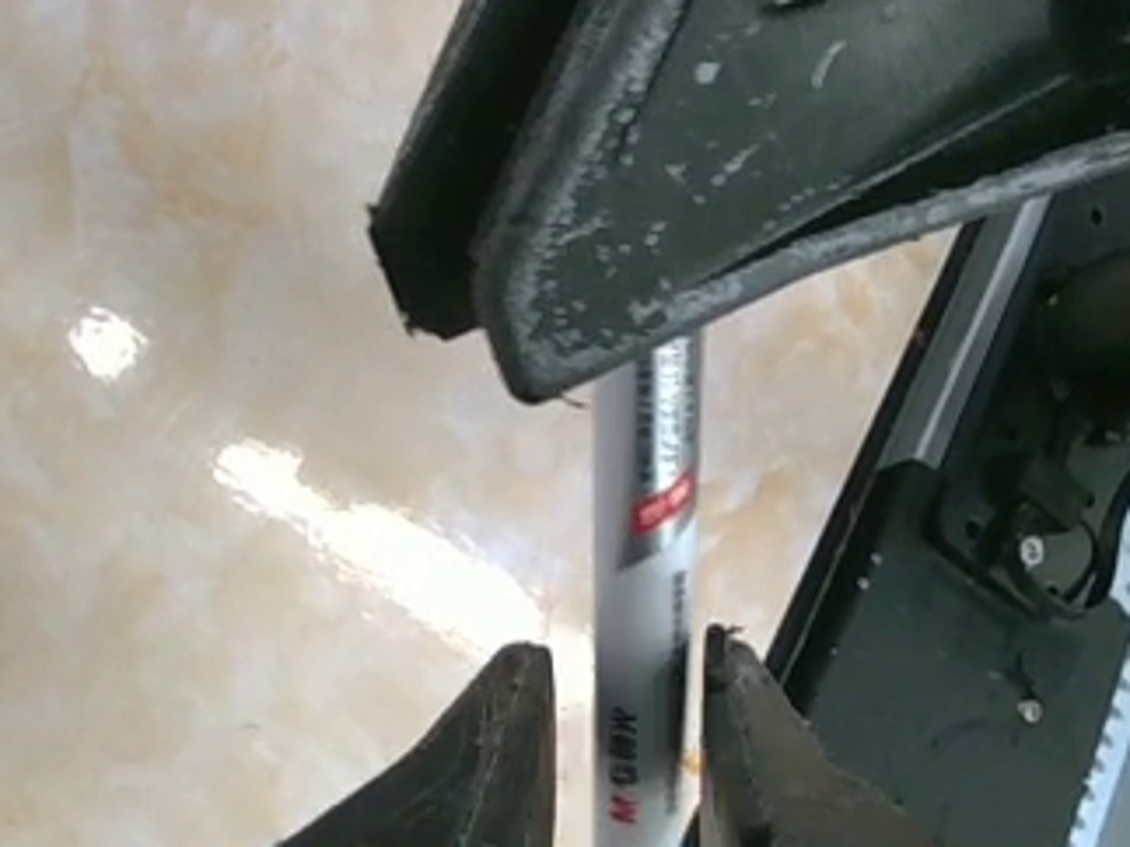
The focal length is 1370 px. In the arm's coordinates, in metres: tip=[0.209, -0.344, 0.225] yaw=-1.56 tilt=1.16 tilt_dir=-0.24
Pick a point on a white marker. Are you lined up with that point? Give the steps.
White marker: at (645, 407)
Going straight down, the gripper lands at: (621, 675)
Offset right in the picture ≈ -0.011 m
Offset up in the picture ≈ 0.022 m
Picture right, in the arm's axes = (cos(yaw), sin(yaw)) = (cos(-1.56), sin(-1.56)) = (0.011, -1.000)
Picture up, in the arm's axes = (-sin(yaw), cos(yaw)) = (1.000, 0.011)
Move = offset right × picture right + offset up × picture up = -0.011 × (0.011, -1.000) + 0.022 × (1.000, 0.011) = (0.022, 0.011) m
New position = tip + move = (0.209, -0.344) + (0.022, 0.011) = (0.231, -0.333) m
Distance to move = √(0.022² + 0.011²) = 0.025 m
Lined up (within 0.02 m)? 0.025 ≥ 0.02, so no
